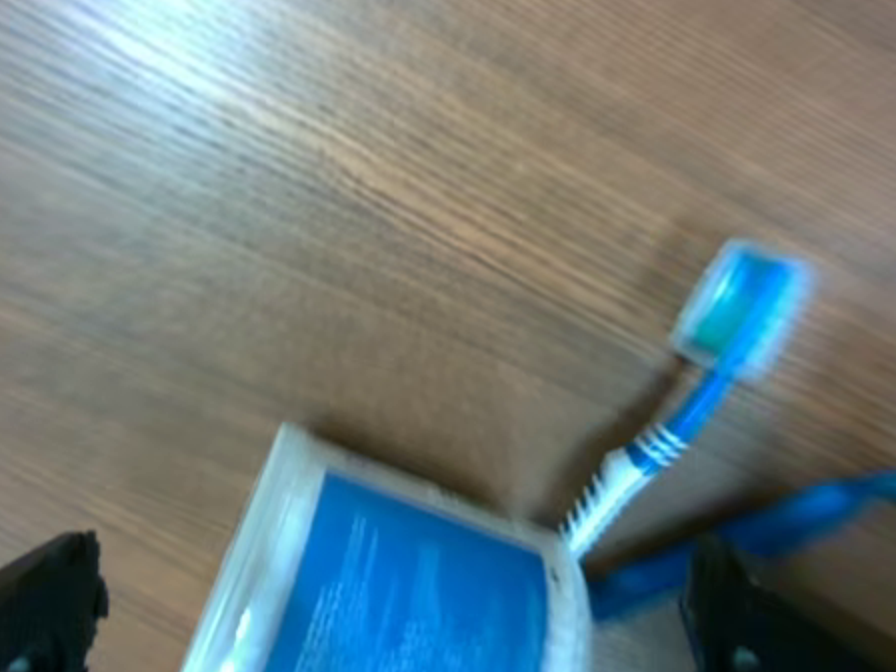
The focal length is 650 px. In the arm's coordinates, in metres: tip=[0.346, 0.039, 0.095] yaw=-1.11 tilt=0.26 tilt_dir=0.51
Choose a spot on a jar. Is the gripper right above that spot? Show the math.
Jar: at (395, 585)
Going straight down, the gripper lands at: (398, 380)
Error right in the picture ≈ 0.001 m
Error up in the picture ≈ -0.027 m
Picture right, in the arm's axes = (cos(yaw), sin(yaw)) = (cos(-1.11), sin(-1.11)) = (0.445, -0.896)
Picture up, in the arm's axes = (-sin(yaw), cos(yaw)) = (0.896, 0.445)
Move = error right × picture right + error up × picture up = 0.001 × (0.445, -0.896) + (-0.027) × (0.896, 0.445) = (-0.024, -0.013) m
Target = tip + move = (0.346, 0.039) + (-0.024, -0.013) = (0.322, 0.026) m
Length of the move = √((-0.024)² + (-0.013)²) = 0.027 m
Lined up (within 0.02 m)? 0.027 ≥ 0.02, so no
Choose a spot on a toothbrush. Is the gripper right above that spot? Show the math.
Toothbrush: at (729, 311)
Going straight down, the gripper lands at: (398, 380)
Error right in the picture ≈ 0.094 m
Error up in the picture ≈ 0.024 m
Picture right, in the arm's axes = (cos(yaw), sin(yaw)) = (cos(-1.11), sin(-1.11)) = (0.445, -0.896)
Picture up, in the arm's axes = (-sin(yaw), cos(yaw)) = (0.896, 0.445)
Move = error right × picture right + error up × picture up = 0.094 × (0.445, -0.896) + 0.024 × (0.896, 0.445) = (0.063, -0.074) m
Target = tip + move = (0.346, 0.039) + (0.063, -0.074) = (0.409, -0.035) m
Length of the move = √(0.063² + (-0.074)²) = 0.097 m
Lined up (within 0.02 m)? 0.097 ≥ 0.02, so no
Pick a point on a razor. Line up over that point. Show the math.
Razor: at (815, 515)
Going straight down, the gripper lands at: (398, 380)
Error right in the picture ≈ 0.127 m
Error up in the picture ≈ -0.039 m
Picture right, in the arm's axes = (cos(yaw), sin(yaw)) = (cos(-1.11), sin(-1.11)) = (0.445, -0.896)
Picture up, in the arm's axes = (-sin(yaw), cos(yaw)) = (0.896, 0.445)
Move = error right × picture right + error up × picture up = 0.127 × (0.445, -0.896) + (-0.039) × (0.896, 0.445) = (0.022, -0.131) m
Target = tip + move = (0.346, 0.039) + (0.022, -0.131) = (0.368, -0.092) m
Length of the move = √(0.022² + (-0.131)²) = 0.133 m
Lined up already (within 0.02 m)? 0.133 ≥ 0.02, so no
